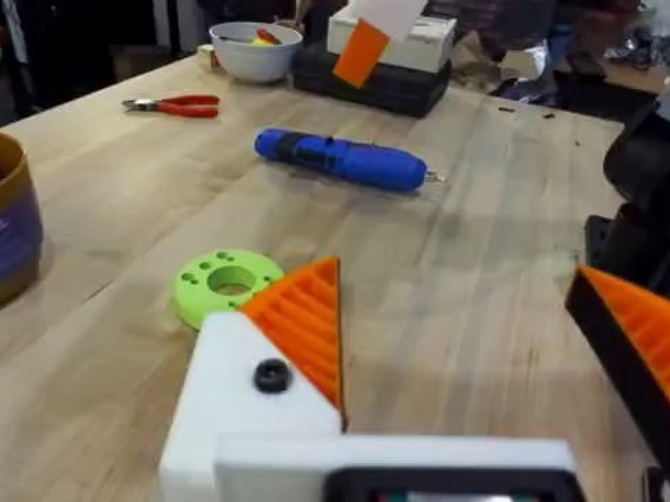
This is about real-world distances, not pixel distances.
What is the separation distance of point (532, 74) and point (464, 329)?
0.831 meters

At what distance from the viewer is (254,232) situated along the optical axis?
499 mm

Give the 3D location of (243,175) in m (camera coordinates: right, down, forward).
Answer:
(-0.107, -0.089, 0.594)

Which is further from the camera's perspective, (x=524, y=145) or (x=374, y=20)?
(x=524, y=145)

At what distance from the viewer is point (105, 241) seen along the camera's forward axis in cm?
46.4

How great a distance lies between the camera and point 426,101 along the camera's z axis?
2.556 feet

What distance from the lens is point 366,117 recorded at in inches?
30.82

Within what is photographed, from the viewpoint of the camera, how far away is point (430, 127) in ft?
2.541

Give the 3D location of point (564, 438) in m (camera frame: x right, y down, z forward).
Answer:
(0.153, 0.125, 0.337)

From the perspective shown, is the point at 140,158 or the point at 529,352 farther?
the point at 140,158

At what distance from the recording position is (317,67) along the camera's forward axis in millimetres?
819

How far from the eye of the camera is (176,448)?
0.369 ft

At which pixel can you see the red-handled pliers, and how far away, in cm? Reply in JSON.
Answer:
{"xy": [173, 103], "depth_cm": 73.1}

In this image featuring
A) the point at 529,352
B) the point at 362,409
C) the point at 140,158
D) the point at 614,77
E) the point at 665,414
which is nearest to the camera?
the point at 665,414

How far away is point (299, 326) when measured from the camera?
0.158m

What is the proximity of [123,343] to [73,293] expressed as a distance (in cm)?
7.5

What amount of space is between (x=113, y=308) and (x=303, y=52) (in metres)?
0.584

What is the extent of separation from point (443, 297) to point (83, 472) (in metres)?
0.298
